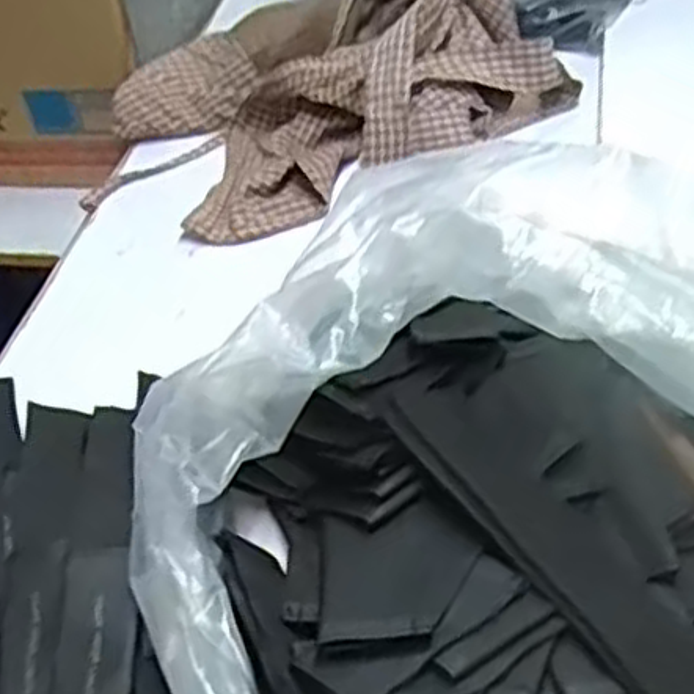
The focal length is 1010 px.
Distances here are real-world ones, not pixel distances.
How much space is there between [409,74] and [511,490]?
15.83 inches

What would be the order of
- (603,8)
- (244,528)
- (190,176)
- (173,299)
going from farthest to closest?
(603,8), (190,176), (173,299), (244,528)

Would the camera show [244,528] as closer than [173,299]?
Yes

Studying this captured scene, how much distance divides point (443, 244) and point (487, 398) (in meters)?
0.096

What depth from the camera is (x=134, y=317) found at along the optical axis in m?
0.697

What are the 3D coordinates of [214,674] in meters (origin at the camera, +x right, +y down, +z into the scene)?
(-0.056, 0.138, 0.424)

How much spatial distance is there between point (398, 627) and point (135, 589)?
12.8cm

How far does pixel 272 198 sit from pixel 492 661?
0.436 metres

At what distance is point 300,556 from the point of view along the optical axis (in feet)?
1.645

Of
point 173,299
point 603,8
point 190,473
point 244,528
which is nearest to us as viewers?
point 190,473

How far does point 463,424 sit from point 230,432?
0.408 ft

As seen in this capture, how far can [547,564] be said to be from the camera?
466 mm

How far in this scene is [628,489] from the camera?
49.7cm

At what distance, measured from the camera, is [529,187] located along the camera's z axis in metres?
0.541

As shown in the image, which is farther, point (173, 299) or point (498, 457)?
point (173, 299)

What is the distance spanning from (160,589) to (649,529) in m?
0.232

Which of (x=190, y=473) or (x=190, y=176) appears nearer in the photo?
(x=190, y=473)

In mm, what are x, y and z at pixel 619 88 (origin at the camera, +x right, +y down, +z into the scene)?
(223, -211, 832)

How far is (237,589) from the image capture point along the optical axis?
17.75 inches

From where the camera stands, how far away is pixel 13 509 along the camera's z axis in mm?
544

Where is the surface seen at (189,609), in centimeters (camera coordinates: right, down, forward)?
(-6.9, 11.4, 43.7)

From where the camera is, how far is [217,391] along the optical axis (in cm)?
48.6

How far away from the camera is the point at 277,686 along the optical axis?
0.415 metres
